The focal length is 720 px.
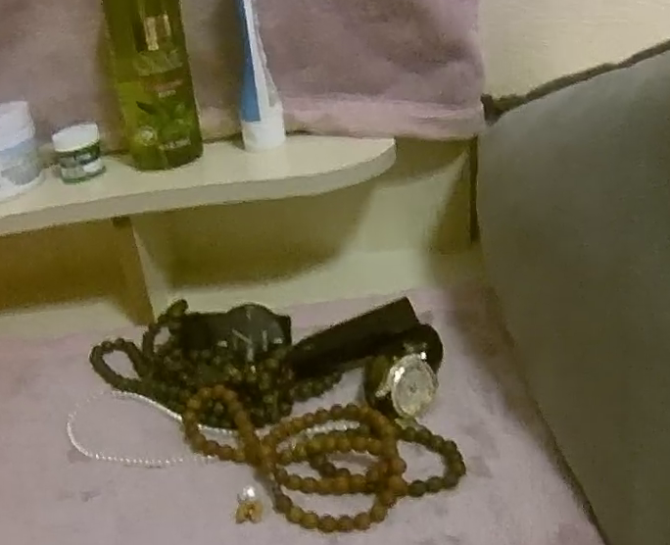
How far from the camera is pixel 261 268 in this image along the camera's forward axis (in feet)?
1.767

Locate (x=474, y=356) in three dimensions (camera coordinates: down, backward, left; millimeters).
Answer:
(46, -410, -79)

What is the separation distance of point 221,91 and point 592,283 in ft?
0.902

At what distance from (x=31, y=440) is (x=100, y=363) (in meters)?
0.068

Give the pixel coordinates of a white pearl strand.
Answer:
[120,445]

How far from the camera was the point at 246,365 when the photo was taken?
39.9 centimetres

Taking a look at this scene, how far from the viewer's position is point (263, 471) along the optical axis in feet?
1.107

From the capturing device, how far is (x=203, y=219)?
20.78 inches

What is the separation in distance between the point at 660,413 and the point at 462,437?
0.372 feet

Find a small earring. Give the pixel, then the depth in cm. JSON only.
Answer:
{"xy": [248, 504], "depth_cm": 31.4}

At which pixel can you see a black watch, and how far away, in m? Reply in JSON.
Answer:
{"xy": [253, 332], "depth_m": 0.406}

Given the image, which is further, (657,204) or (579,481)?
(579,481)

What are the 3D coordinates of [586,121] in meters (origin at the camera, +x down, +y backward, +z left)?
(-0.078, -0.337, -0.119)

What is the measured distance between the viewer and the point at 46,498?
1.095 feet

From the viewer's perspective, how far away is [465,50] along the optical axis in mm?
459

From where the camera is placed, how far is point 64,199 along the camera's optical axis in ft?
1.428

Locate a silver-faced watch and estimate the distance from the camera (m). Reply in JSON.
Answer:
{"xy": [409, 386], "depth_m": 0.362}

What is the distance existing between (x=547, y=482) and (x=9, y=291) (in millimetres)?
425

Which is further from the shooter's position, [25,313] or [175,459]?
[25,313]

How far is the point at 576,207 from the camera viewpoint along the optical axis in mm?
326

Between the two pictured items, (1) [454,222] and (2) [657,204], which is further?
(1) [454,222]
